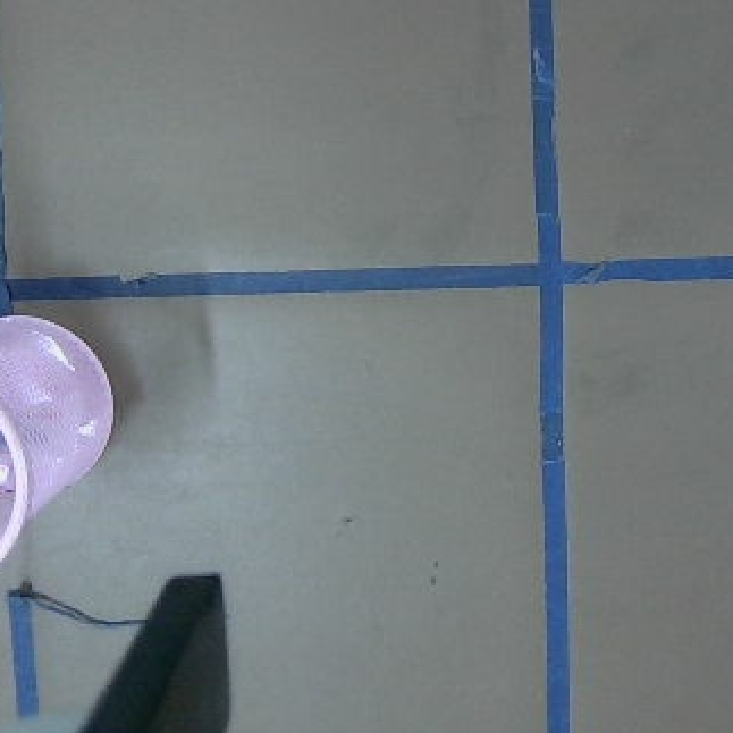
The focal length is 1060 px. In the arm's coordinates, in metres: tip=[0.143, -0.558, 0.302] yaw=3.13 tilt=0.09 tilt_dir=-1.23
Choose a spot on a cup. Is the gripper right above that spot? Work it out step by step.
Cup: at (62, 400)
Where the gripper would land: (512, 324)
Offset right in the picture ≈ -0.185 m
Offset up in the picture ≈ -0.023 m
Picture right, in the arm's axes = (cos(yaw), sin(yaw)) = (cos(3.13), sin(3.13)) = (-1.000, 0.012)
Picture up, in the arm's axes = (-sin(yaw), cos(yaw)) = (-0.012, -1.000)
Move = offset right × picture right + offset up × picture up = -0.185 × (-1.000, 0.012) + (-0.023) × (-0.012, -1.000) = (0.185, 0.021) m
New position = tip + move = (0.143, -0.558) + (0.185, 0.021) = (0.328, -0.537) m
Length of the move = √(0.185² + 0.021²) = 0.186 m
Lined up (within 0.02 m)? 0.186 ≥ 0.02, so no
